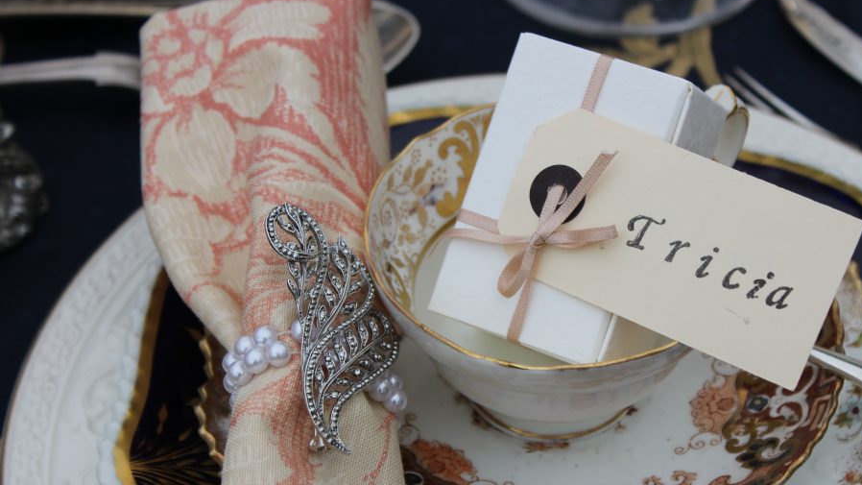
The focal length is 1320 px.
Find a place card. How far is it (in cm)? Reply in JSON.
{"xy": [690, 245], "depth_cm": 33.3}
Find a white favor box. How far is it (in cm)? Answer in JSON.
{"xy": [494, 172], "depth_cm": 36.1}
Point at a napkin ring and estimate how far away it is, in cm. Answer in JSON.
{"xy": [333, 324], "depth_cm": 33.7}
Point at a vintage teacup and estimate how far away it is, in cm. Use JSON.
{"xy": [465, 347], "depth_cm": 38.1}
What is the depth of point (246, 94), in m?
0.40
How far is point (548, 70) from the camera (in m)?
0.35
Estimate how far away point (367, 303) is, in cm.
34.6
